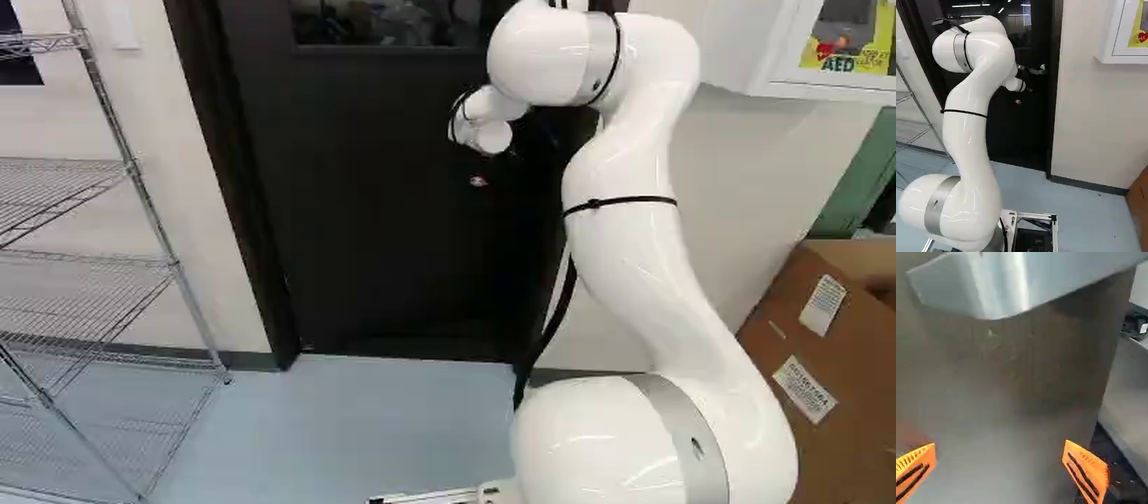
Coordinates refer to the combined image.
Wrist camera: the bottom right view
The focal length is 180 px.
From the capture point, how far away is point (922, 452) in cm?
14.2

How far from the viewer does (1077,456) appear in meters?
0.156

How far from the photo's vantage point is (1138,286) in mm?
642

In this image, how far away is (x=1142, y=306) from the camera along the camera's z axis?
2.117 feet

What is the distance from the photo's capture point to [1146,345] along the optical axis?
1.945 ft

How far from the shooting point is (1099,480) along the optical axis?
12.4cm

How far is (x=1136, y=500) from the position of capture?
0.375 ft

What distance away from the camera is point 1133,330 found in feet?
2.052

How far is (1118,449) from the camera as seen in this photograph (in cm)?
99.0
